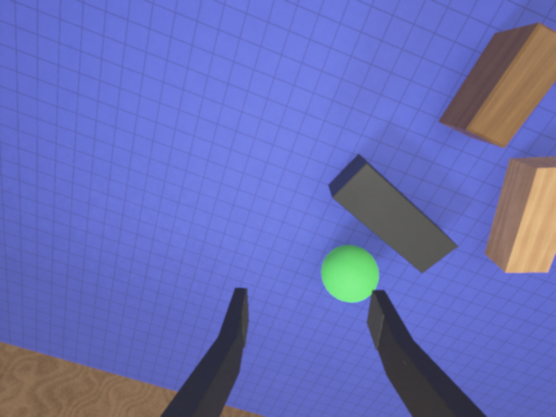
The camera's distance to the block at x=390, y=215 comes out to 0.18 meters.
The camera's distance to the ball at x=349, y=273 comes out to 0.19 meters.
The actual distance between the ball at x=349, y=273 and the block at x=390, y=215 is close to 0.05 meters.
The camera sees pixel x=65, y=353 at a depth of 0.29 meters.
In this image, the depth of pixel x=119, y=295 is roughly 0.25 meters.
